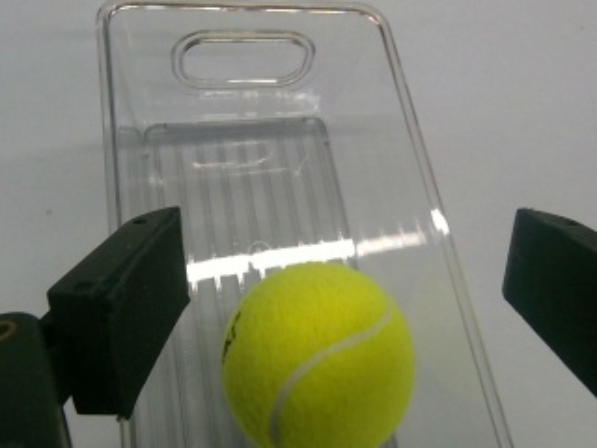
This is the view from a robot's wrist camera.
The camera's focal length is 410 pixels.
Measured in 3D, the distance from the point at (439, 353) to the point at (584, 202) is 137 millimeters.
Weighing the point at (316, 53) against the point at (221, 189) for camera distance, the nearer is the point at (316, 53).
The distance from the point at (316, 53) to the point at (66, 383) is 148 millimeters.
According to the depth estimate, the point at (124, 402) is 71 millimeters from the camera.
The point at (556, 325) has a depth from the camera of 84 millimeters.
